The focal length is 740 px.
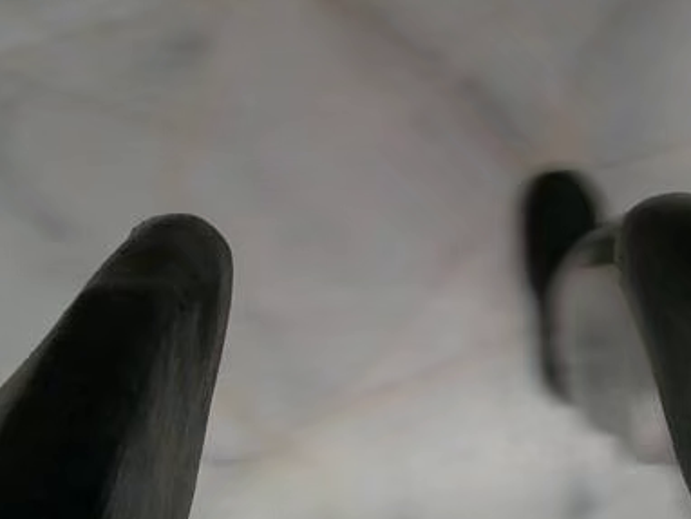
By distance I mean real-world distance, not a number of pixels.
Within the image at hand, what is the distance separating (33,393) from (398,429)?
59.8cm

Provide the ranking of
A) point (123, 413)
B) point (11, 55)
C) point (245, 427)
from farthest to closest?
1. point (11, 55)
2. point (245, 427)
3. point (123, 413)

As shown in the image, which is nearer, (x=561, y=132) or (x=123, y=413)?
(x=123, y=413)

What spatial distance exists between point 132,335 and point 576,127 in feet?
1.859

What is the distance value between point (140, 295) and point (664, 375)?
0.063m

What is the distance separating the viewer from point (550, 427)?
621mm

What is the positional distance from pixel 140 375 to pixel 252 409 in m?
0.615

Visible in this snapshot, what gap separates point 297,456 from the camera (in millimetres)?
662

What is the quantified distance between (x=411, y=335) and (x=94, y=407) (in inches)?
22.59

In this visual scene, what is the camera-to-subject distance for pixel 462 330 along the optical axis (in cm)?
62.0

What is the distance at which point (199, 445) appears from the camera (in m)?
0.102

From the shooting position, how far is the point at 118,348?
6.8cm

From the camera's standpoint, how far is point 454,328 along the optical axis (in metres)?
0.621

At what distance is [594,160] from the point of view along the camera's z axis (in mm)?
585

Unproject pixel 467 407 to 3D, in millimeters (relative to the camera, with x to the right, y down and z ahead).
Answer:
(104, 125, 629)

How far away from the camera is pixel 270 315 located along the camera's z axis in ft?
2.143

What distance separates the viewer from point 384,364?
2.085 ft

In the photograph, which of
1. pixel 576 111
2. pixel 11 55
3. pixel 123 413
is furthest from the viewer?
pixel 11 55

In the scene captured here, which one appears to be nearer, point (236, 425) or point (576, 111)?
point (576, 111)

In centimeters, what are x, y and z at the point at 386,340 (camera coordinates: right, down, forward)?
(3.5, 6.9, 63.3)

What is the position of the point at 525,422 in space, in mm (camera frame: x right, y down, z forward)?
(152, 137, 624)

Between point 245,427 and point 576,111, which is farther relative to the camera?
point 245,427
